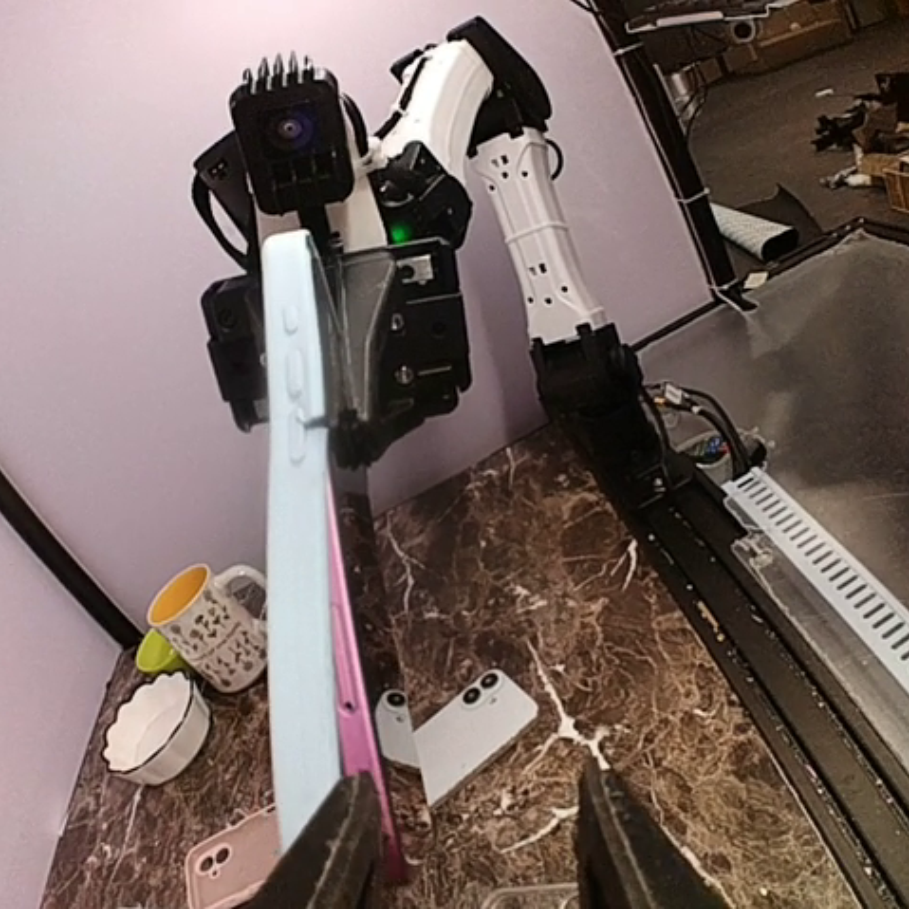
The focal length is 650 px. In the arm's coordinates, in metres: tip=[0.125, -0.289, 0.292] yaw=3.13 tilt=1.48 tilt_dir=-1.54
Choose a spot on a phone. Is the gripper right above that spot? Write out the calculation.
Phone: pixel (359, 720)
Going straight down, the gripper lands: below the picture
Gap right in the picture ≈ -0.016 m
Gap up in the picture ≈ 0.013 m
Picture right, in the arm's axes = (cos(yaw), sin(yaw)) = (cos(3.13), sin(3.13)) = (-1.000, 0.012)
Picture up, in the arm's axes = (-sin(yaw), cos(yaw)) = (-0.012, -1.000)
Move = gap right × picture right + gap up × picture up = -0.016 × (-1.000, 0.012) + 0.013 × (-0.012, -1.000) = (0.016, -0.013) m
Target = tip + move = (0.125, -0.289) + (0.016, -0.013) = (0.141, -0.302) m
Distance to move = √(0.016² + (-0.013)²) = 0.021 m
Lined up (within 0.02 m)? 0.021 ≥ 0.02, so no
